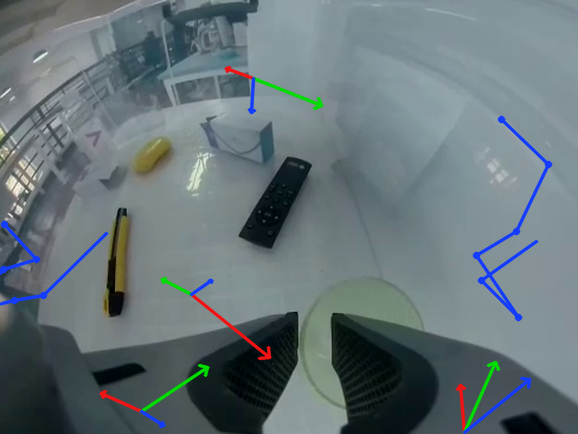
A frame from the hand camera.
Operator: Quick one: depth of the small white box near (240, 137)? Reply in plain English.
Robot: The small white box near (240, 137) sits about 9.6 inches away.
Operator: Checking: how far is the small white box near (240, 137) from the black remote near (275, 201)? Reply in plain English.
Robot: Roughly 4.8 inches in a straight line.
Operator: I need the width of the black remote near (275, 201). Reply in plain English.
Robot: My estimate is 1.6 inches.
